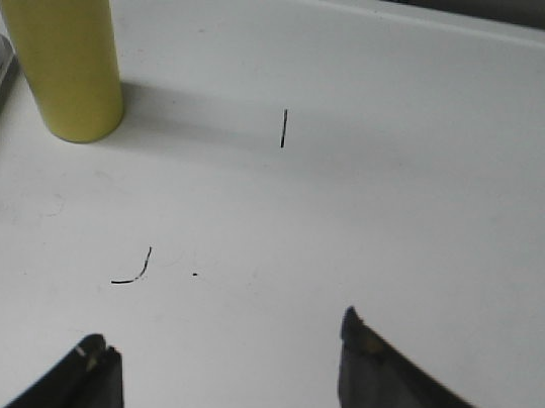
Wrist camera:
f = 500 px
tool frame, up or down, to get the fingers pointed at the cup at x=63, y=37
Move up.

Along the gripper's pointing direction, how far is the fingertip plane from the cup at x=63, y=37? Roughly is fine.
21 centimeters ahead.

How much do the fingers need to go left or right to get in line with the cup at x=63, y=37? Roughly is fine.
Close to 9 centimeters left.

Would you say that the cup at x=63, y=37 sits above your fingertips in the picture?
Yes.

